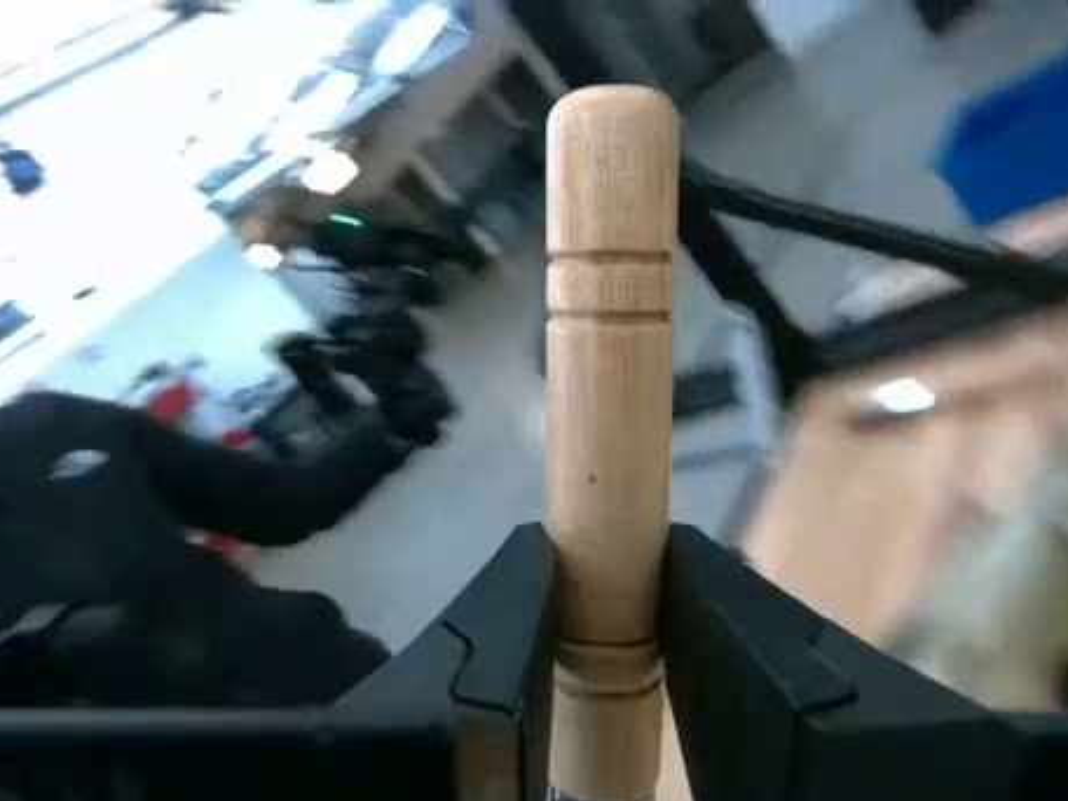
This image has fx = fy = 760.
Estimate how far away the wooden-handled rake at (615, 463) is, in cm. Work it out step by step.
True span: about 1.6 cm
Endpoints: (546, 463), (670, 464)
Apparent span = sqrt((670 - 546)^2 + (464 - 463)^2) = 124 px
Distance from the camera = focal length * true span / apparent span = 760 * 1.6 / 124 = 9.8 cm
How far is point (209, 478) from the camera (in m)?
0.740
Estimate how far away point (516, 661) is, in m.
0.067
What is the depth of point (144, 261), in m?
4.114
